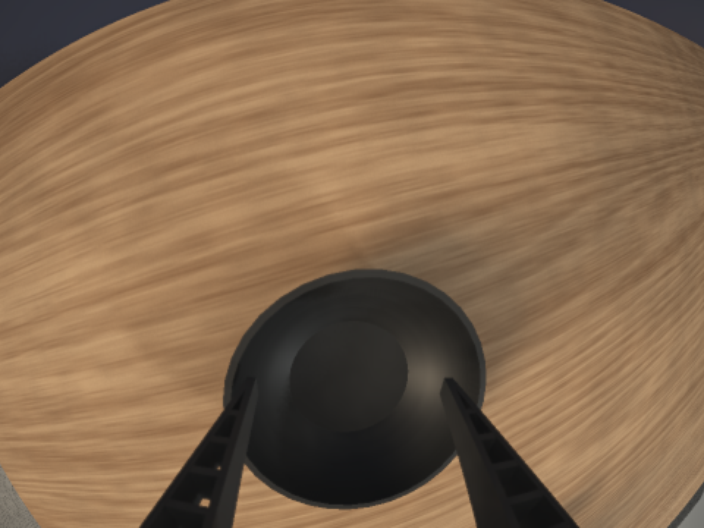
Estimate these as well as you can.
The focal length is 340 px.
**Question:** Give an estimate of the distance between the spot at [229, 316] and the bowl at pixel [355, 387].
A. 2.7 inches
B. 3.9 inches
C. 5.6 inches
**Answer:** A. 2.7 inches

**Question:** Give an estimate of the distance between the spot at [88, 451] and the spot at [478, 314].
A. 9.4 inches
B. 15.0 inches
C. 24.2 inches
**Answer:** A. 9.4 inches

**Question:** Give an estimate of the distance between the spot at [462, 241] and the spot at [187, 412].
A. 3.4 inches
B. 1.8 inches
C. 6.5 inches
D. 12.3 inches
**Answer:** C. 6.5 inches

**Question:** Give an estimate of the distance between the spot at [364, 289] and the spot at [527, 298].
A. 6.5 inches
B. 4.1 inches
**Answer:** B. 4.1 inches

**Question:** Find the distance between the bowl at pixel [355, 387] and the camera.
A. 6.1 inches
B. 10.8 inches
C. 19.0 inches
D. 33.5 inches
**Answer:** A. 6.1 inches

